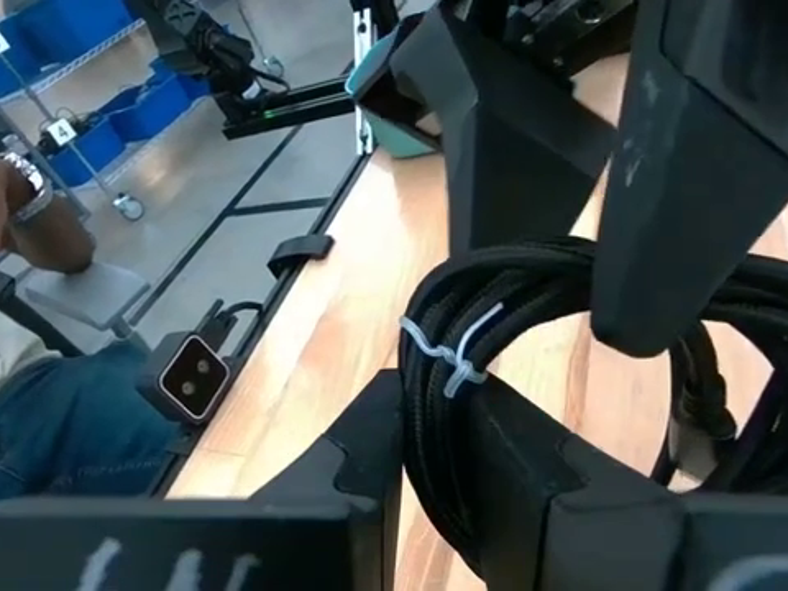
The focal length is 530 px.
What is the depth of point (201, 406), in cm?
33.7
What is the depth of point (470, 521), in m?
0.089
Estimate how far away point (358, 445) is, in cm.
7.1
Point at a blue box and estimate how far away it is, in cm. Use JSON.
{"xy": [99, 145], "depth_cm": 267.7}
